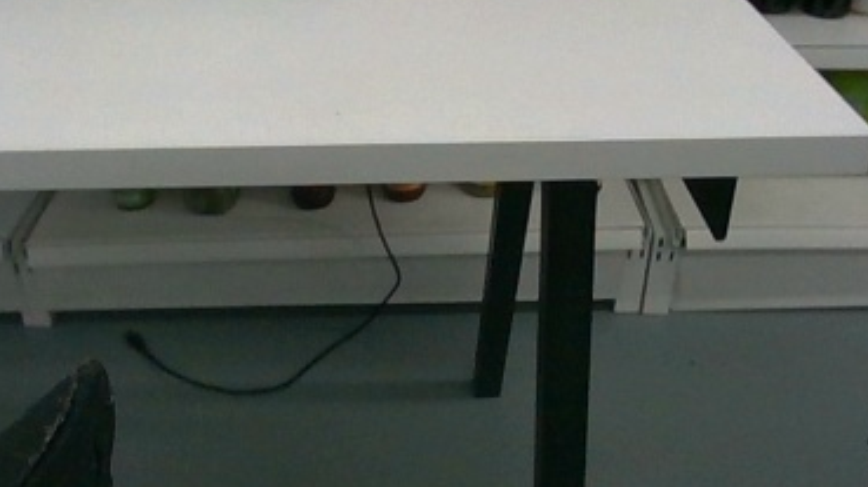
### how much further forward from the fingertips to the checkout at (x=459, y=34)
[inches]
Approx. 16.2 inches

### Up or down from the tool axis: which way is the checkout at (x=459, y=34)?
Down

